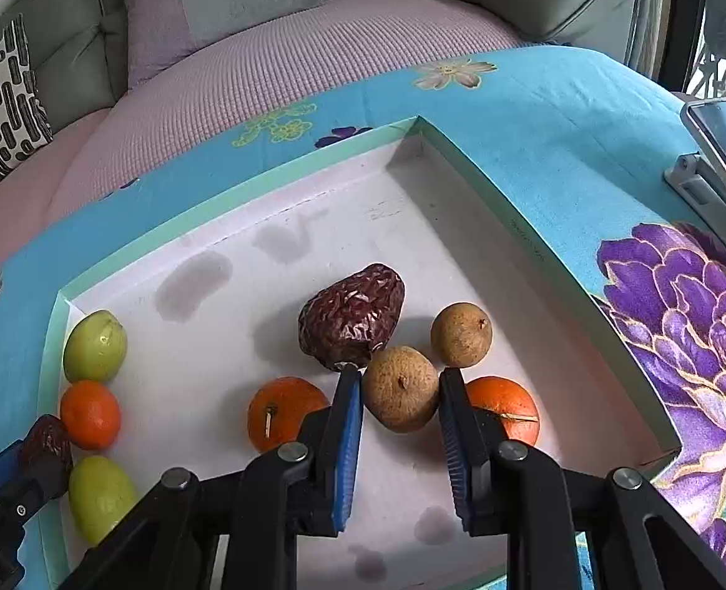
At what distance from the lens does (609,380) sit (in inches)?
5.08

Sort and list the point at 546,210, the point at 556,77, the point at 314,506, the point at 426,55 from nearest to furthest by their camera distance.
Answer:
the point at 314,506
the point at 546,210
the point at 556,77
the point at 426,55

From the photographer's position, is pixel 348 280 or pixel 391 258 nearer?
pixel 348 280

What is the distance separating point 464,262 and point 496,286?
0.072ft

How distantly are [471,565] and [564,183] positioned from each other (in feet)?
0.685

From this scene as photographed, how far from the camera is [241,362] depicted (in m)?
0.185

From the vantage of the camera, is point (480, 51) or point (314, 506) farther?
point (480, 51)

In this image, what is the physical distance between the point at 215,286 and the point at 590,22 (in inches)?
20.97

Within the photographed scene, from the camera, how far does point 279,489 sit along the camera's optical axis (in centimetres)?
6.9

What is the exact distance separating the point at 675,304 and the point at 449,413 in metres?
0.140

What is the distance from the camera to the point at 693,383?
0.122 metres

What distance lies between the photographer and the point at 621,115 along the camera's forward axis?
0.230 metres

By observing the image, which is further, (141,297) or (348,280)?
(141,297)

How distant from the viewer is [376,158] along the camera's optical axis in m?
0.236

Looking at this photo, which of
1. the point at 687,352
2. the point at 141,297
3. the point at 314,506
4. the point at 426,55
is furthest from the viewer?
the point at 426,55

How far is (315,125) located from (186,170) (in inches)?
4.93

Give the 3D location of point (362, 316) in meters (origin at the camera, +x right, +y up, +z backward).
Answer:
(0.000, -0.008, -0.150)

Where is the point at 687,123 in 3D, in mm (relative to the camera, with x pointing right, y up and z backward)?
(189, 100, -147)

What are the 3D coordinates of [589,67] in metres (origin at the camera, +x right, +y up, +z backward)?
(0.222, 0.228, -0.281)

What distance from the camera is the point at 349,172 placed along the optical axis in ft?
0.778

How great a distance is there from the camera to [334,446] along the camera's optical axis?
0.273 feet

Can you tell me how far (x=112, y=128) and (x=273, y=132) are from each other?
0.378 m

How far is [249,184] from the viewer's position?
22.2 centimetres
